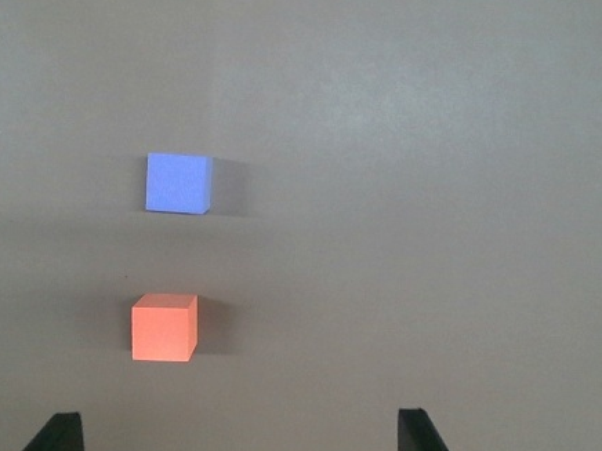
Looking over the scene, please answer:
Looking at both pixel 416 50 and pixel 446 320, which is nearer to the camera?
pixel 416 50

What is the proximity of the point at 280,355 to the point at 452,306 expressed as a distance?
211mm

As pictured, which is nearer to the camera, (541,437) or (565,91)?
(565,91)

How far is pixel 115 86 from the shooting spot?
1.946 ft

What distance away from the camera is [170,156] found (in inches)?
21.52

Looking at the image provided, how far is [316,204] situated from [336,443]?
0.30 m

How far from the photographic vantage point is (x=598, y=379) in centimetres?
65.6

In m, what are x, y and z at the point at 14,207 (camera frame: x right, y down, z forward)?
(-0.336, -0.021, 0.610)

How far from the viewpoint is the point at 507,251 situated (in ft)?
2.07

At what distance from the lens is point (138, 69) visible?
23.28 inches

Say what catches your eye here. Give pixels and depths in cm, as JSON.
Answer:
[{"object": "orange block", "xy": [164, 328], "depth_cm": 57.4}]

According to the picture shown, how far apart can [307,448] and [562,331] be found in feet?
1.11

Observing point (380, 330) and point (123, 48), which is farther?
point (380, 330)

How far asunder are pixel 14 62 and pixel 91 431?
45.0cm

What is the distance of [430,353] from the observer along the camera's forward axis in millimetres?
647

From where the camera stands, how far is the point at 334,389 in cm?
65.1

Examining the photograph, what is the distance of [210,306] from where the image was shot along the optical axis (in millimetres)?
633

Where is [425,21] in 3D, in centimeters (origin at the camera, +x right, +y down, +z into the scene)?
(13.7, -22.5, 59.2)
